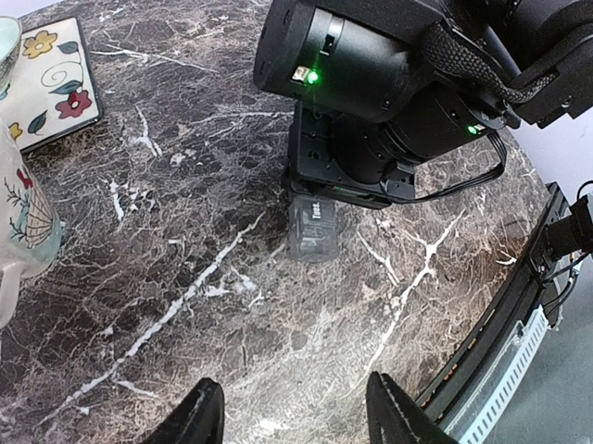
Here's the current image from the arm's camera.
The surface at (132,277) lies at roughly 23.8 cm from the camera.
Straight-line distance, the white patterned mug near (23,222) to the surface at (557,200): 83.2 cm.
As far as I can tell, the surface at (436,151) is 15.5 cm from the camera.
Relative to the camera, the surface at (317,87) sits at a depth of 11.1 cm.
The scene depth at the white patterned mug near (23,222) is 15.4 cm.
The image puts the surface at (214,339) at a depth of 24.1 cm.
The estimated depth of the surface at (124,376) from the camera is 20.7 cm.
